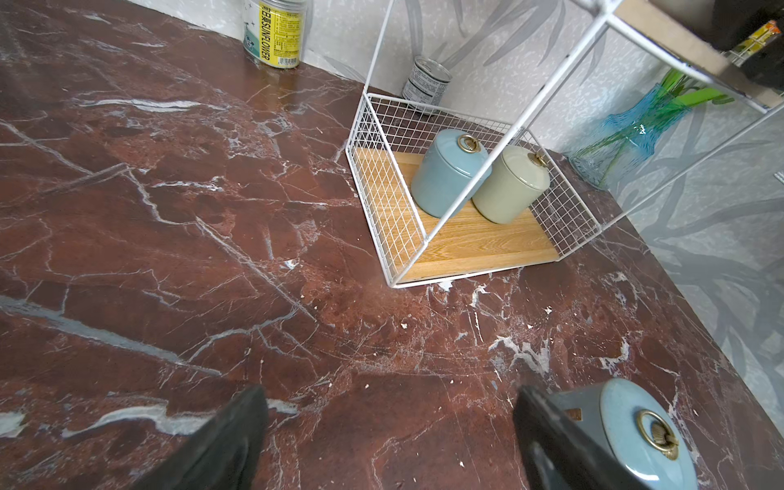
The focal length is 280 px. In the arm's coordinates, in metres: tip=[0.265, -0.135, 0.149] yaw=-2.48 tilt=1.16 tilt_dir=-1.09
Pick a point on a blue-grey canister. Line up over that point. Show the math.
Blue-grey canister: at (450, 171)
Where the gripper would land: (315, 436)
Gap right in the image ≈ 0.093 m
Gap up in the image ≈ 0.222 m
Image right, in the arm's axes = (cos(yaw), sin(yaw)) = (cos(-2.48), sin(-2.48)) = (-0.789, -0.614)
Image up, in the arm's axes = (-sin(yaw), cos(yaw)) = (0.614, -0.789)
Move = gap right * image right + gap up * image up = 0.093 * (-0.789, -0.614) + 0.222 * (0.614, -0.789) = (0.063, -0.232) m
Target = tip + move = (0.265, -0.135) + (0.063, -0.232) = (0.328, -0.367) m
Length of the move = sqrt(0.063^2 + (-0.232)^2) = 0.240 m
Lined up before moving (within 0.02 m)? 0.240 >= 0.02, so no
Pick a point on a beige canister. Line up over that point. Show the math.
Beige canister: at (511, 184)
Where the gripper would land: (315, 436)
Gap right in the image ≈ 0.187 m
Gap up in the image ≈ 0.246 m
Image right, in the arm's axes = (cos(yaw), sin(yaw)) = (cos(-2.48), sin(-2.48)) = (-0.789, -0.614)
Image up, in the arm's axes = (-sin(yaw), cos(yaw)) = (0.614, -0.789)
Move = gap right * image right + gap up * image up = 0.187 * (-0.789, -0.614) + 0.246 * (0.614, -0.789) = (0.004, -0.309) m
Target = tip + move = (0.265, -0.135) + (0.004, -0.309) = (0.269, -0.444) m
Length of the move = sqrt(0.004^2 + (-0.309)^2) = 0.309 m
Lined up before moving (within 0.02 m)? 0.309 >= 0.02, so no
